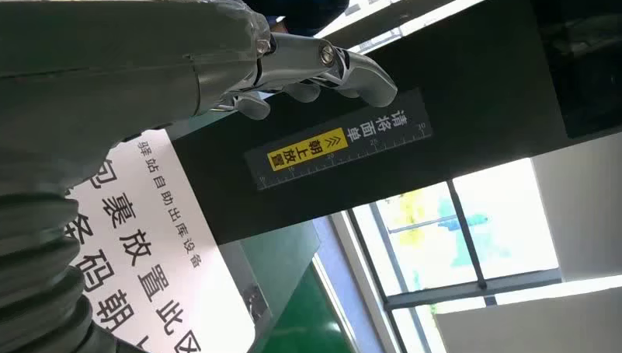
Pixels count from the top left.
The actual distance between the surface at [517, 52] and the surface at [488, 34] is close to 3.0 centimeters.
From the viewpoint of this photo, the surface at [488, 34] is 30.0 centimeters away.
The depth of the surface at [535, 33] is 28.9 centimeters.
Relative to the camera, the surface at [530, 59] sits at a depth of 29.4 centimeters.
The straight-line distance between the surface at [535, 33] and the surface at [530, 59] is 2.2 centimeters.
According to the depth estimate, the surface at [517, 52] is 29.6 centimeters from the camera.
